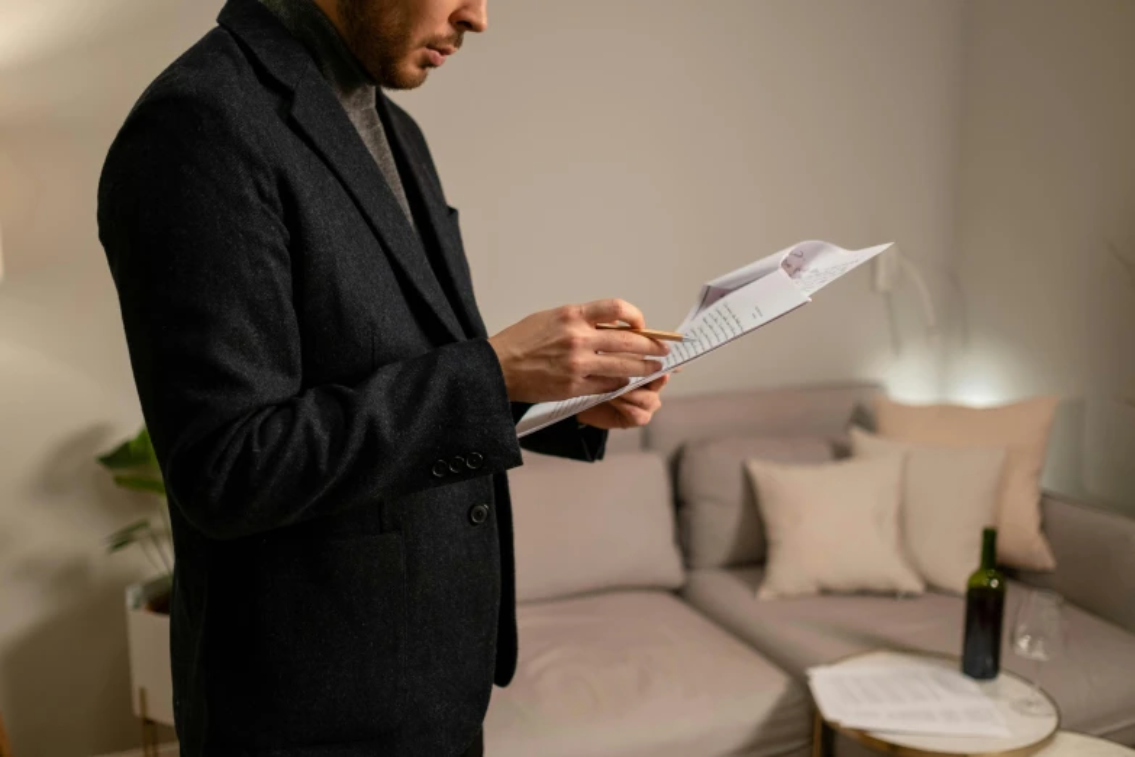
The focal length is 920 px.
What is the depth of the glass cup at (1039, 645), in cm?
185.9
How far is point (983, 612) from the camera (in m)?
1.795
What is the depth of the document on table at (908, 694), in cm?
176.2
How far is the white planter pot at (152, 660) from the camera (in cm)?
206.4
